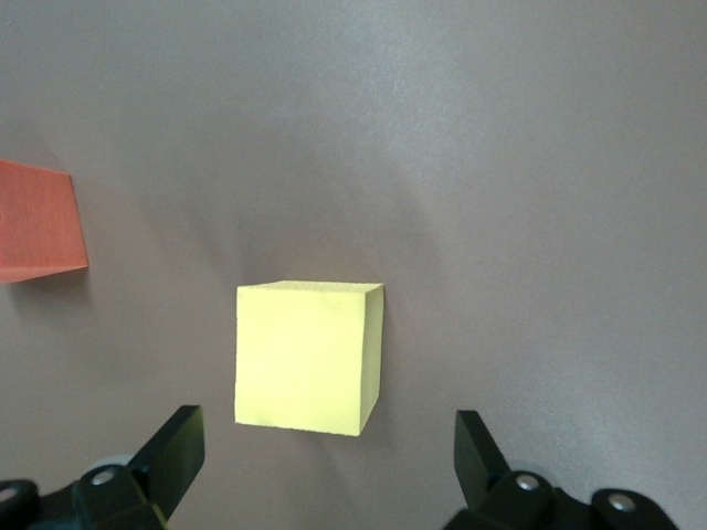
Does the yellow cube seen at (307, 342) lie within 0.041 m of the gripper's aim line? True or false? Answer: True.
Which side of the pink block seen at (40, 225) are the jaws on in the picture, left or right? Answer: Right.
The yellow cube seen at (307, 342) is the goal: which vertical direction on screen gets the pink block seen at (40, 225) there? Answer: Down.
